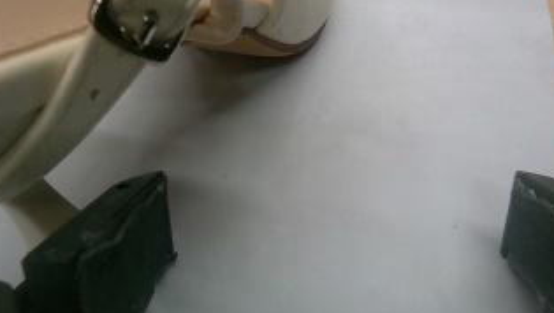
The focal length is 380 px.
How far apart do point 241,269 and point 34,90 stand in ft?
0.216

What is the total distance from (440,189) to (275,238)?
0.171 feet

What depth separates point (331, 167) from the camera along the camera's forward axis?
0.391ft

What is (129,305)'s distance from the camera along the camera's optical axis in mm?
70

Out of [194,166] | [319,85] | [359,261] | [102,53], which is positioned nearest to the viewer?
[102,53]

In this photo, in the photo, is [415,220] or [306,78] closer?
[415,220]

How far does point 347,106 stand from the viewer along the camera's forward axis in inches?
5.30

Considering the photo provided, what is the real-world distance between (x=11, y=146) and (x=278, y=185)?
0.072 m

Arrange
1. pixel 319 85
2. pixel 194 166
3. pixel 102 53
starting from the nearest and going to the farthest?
pixel 102 53
pixel 194 166
pixel 319 85

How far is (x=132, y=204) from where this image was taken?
75mm

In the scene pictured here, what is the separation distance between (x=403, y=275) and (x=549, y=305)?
0.033 metres

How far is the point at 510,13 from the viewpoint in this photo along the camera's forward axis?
16.7 centimetres

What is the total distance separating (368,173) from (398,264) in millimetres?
30

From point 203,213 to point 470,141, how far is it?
3.50 inches

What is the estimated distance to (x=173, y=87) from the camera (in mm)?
145

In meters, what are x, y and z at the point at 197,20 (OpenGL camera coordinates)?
(-0.016, 0.029, -0.082)

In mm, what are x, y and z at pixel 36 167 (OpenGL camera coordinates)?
(-37, -2, -61)

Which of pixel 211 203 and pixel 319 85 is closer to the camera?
pixel 211 203

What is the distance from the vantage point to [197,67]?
0.151m

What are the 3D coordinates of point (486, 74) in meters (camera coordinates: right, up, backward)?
(0.081, 0.032, -0.142)

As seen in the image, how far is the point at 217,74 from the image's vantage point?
14.8 cm

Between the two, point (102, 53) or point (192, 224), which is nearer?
point (102, 53)

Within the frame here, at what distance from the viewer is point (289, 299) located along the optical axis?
0.095 m
